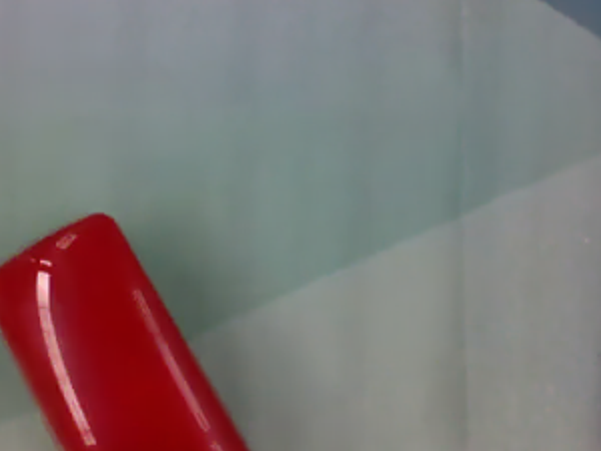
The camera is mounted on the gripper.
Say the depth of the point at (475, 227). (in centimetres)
31 cm
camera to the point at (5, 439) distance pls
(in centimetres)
29 cm
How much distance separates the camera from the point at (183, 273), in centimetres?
30 cm
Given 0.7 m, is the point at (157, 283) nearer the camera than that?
Yes
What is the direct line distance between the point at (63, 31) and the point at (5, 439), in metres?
0.14 m
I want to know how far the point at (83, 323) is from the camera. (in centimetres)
25 cm
